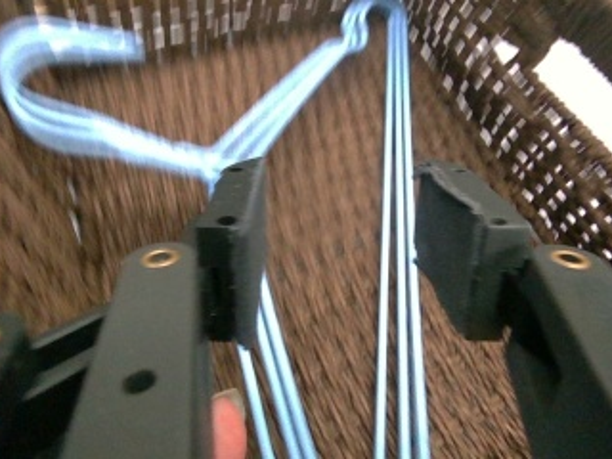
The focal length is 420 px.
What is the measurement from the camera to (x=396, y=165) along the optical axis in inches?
10.05

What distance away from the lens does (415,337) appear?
0.682 ft

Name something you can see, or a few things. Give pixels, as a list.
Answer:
- hook [16, 96]
- blue wire hangers [400, 240]

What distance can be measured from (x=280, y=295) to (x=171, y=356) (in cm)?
15.4

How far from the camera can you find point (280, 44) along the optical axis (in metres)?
0.295

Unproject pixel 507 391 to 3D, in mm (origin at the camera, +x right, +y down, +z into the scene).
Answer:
(99, 80, 201)

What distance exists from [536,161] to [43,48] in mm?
285

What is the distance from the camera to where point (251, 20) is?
28.9cm

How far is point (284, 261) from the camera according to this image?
0.719 feet

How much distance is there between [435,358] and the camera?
0.205 metres

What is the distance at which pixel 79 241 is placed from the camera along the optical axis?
204mm

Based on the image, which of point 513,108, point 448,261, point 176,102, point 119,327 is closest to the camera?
point 119,327

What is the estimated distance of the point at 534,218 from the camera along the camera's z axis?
244 millimetres

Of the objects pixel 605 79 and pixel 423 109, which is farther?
pixel 423 109

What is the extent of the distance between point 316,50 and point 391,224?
0.474 ft

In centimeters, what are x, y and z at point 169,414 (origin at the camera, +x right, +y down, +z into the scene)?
(-1.6, 2.2, 4.9)

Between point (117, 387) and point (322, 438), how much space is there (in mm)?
153

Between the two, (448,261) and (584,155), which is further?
(584,155)
